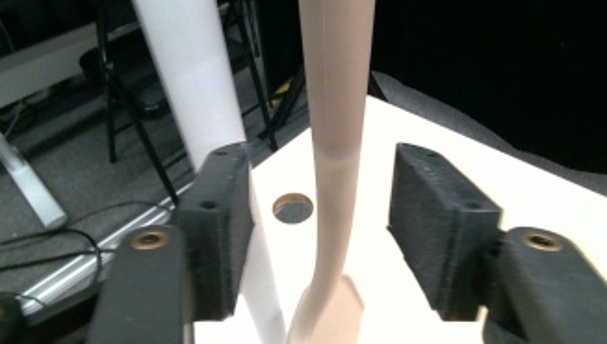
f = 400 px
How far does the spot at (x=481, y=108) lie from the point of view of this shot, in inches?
Approximately 54.9 inches.
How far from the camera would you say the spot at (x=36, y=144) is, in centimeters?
Approximately 160.3 centimeters.
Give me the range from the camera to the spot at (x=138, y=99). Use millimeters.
Approximately 1073 millimeters.
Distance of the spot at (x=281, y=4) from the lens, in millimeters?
Approximately 1356 millimeters.
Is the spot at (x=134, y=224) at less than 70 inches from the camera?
Yes.
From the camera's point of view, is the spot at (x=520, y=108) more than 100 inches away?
No.
